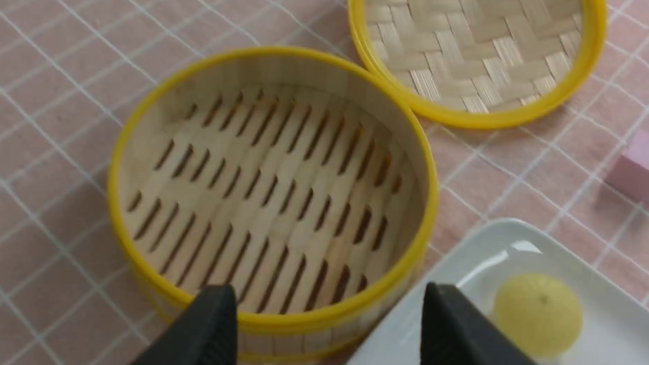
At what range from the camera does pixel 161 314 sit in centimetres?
42.6

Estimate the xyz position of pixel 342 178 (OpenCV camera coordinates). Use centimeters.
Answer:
(1.4, -0.3, 47.4)

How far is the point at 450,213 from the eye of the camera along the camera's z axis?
493 millimetres

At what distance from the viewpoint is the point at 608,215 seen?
1.653 feet

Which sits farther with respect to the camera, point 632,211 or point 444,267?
point 632,211

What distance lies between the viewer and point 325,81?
0.505 meters

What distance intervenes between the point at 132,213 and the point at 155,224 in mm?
18

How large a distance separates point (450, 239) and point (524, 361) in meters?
0.395

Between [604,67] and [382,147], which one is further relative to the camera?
[604,67]

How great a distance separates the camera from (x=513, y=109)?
547 mm

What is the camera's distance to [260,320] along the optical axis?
371 millimetres

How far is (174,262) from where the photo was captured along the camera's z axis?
425mm

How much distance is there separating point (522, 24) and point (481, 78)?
0.069 m

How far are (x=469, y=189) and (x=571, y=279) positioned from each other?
9.9cm

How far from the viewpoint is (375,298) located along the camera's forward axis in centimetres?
38.7

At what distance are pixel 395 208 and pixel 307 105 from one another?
0.113 meters

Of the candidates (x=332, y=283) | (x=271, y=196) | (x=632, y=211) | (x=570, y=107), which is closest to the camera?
(x=332, y=283)

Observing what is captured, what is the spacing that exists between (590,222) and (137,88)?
1.255 ft

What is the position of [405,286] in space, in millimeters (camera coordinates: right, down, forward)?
(54, 69, 428)

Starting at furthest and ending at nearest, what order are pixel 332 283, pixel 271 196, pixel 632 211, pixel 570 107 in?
1. pixel 570 107
2. pixel 632 211
3. pixel 271 196
4. pixel 332 283

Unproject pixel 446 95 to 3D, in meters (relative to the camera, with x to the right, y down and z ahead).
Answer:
(0.105, -0.075, 0.550)

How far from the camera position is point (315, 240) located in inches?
17.49

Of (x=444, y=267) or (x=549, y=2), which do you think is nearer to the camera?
(x=444, y=267)
